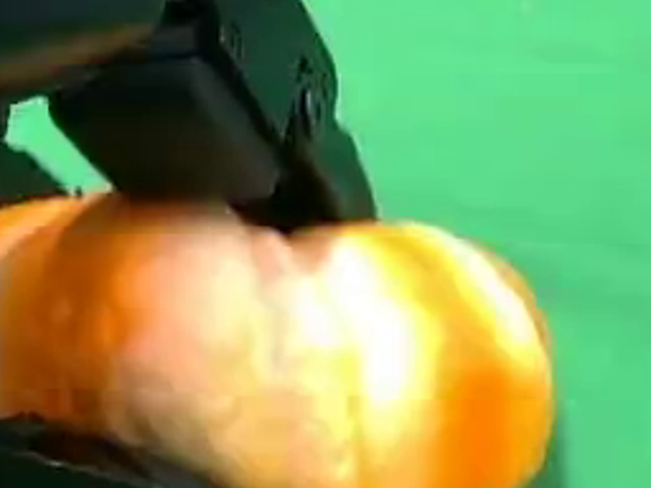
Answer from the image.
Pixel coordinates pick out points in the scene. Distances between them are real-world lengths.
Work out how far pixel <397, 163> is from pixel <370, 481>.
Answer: about 15.1 centimetres
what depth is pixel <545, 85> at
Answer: about 31.0 centimetres
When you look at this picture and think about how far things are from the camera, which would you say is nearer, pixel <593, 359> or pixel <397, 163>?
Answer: pixel <593, 359>
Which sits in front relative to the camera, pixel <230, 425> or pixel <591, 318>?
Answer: pixel <230, 425>
